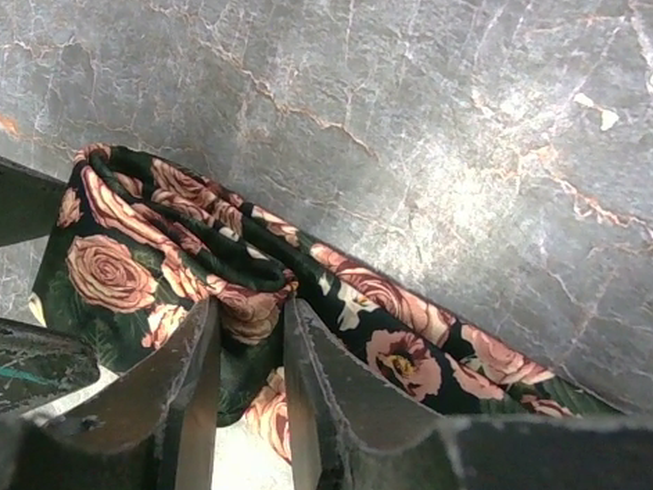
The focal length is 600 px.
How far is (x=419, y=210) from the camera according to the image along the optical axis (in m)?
0.141

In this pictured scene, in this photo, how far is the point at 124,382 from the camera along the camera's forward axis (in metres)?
0.090

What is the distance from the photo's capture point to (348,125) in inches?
5.84

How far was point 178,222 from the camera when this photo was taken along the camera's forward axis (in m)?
0.151

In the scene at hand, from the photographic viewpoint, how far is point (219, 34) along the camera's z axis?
0.167 metres

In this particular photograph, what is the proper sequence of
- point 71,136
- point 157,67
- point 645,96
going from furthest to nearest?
point 71,136 → point 157,67 → point 645,96

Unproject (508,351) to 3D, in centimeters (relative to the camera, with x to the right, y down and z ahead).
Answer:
(3.7, 2.2, 13.0)

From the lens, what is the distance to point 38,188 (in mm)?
174

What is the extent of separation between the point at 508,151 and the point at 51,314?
0.390 feet

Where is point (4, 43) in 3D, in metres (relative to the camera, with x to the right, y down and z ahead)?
(-0.128, -0.080, 0.224)

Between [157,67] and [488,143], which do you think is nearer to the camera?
[488,143]

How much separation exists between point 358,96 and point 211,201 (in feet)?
0.164

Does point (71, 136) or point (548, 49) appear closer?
point (548, 49)

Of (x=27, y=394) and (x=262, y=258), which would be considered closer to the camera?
(x=27, y=394)

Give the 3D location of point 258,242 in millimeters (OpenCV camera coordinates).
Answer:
(-18, -1, 158)

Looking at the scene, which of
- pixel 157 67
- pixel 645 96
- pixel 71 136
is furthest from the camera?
pixel 71 136

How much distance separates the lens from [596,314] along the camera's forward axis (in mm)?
123

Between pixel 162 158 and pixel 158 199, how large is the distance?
1.9 cm

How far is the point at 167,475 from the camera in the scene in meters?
0.060

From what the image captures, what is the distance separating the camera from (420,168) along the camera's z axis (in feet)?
0.458

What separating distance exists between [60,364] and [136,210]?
0.040m

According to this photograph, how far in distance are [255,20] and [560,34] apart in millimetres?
77

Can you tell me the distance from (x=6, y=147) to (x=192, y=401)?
0.192 metres
